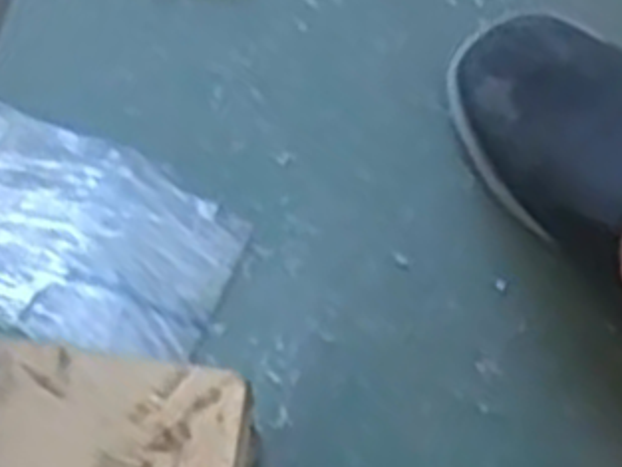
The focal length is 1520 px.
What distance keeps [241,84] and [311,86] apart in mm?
37

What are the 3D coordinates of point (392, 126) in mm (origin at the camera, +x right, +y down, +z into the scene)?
(43, -57, 807)

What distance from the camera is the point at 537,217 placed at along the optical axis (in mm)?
778

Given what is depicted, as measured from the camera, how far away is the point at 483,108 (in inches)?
30.84

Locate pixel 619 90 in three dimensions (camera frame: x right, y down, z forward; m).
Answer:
(0.154, -0.071, 0.765)

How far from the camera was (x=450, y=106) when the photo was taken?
80.5 centimetres

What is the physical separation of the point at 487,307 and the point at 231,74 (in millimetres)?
185

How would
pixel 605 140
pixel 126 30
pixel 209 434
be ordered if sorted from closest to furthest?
pixel 209 434, pixel 605 140, pixel 126 30

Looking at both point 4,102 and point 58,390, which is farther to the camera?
point 4,102

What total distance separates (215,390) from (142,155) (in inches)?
14.07

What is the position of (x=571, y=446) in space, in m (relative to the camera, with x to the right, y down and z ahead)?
(0.132, 0.108, 0.775)

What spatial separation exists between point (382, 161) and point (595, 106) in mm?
116

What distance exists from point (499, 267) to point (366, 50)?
137 mm

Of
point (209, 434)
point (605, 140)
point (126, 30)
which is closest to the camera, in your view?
point (209, 434)

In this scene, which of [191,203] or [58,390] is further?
[191,203]

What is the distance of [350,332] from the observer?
2.573 feet

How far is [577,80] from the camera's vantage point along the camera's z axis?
76.4 centimetres

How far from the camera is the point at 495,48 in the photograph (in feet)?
2.54

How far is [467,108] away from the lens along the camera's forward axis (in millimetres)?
792

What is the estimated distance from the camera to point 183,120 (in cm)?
81.1

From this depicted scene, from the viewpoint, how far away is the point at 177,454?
0.45 m

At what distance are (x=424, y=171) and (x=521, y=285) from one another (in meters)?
0.08
